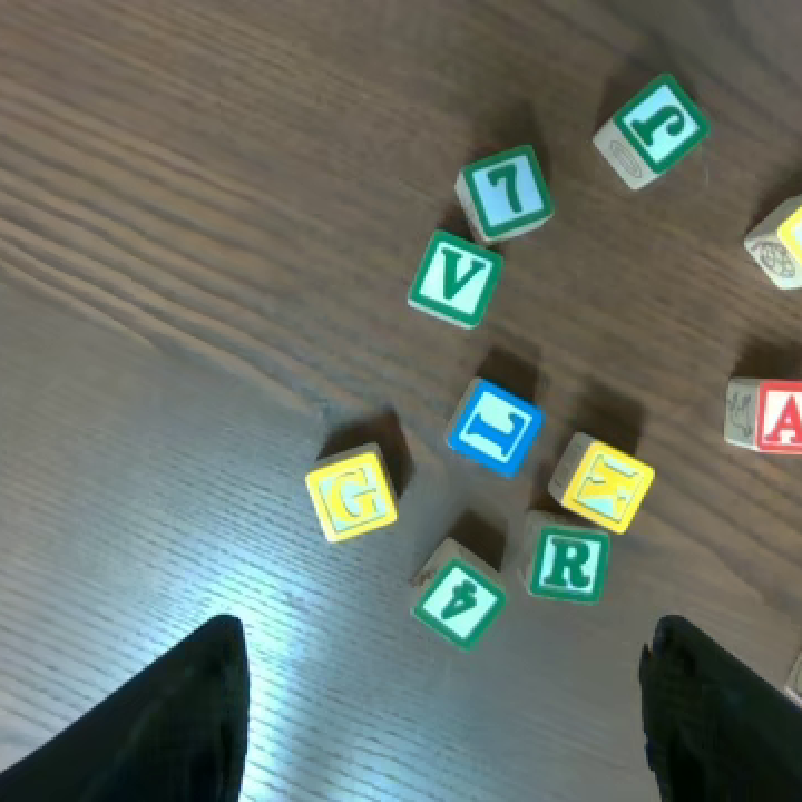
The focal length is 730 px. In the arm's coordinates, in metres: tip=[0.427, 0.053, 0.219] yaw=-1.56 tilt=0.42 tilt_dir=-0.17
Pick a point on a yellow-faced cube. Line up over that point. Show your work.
Yellow-faced cube: at (348, 480)
Where the gripper would land: (396, 453)
Error right in the image: about -0.020 m
Error up in the image: about -0.007 m
Image right, in the arm's axes = (cos(yaw), sin(yaw)) = (cos(-1.56), sin(-1.56)) = (0.011, -1.000)
Image up, in the arm's axes = (-sin(yaw), cos(yaw)) = (1.000, 0.011)
Move = error right * image right + error up * image up = -0.020 * (0.011, -1.000) + (-0.007) * (1.000, 0.011) = (-0.007, 0.020) m
Target = tip + move = (0.427, 0.053) + (-0.007, 0.020) = (0.420, 0.073) m
Distance to move = sqrt((-0.007)^2 + 0.020^2) = 0.021 m
Already lined up (within 0.02 m)? 0.021 >= 0.02, so no
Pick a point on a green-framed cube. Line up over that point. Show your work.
Green-framed cube: at (462, 268)
Where the gripper would land: (396, 453)
Error right in the image: about 0.024 m
Error up in the image: about 0.078 m
Image right, in the arm's axes = (cos(yaw), sin(yaw)) = (cos(-1.56), sin(-1.56)) = (0.011, -1.000)
Image up, in the arm's axes = (-sin(yaw), cos(yaw)) = (1.000, 0.011)
Move = error right * image right + error up * image up = 0.024 * (0.011, -1.000) + 0.078 * (1.000, 0.011) = (0.078, -0.023) m
Target = tip + move = (0.427, 0.053) + (0.078, -0.023) = (0.505, 0.030) m
Distance to move = sqrt(0.078^2 + (-0.023)^2) = 0.081 m
Already lined up (within 0.02 m)? 0.081 >= 0.02, so no
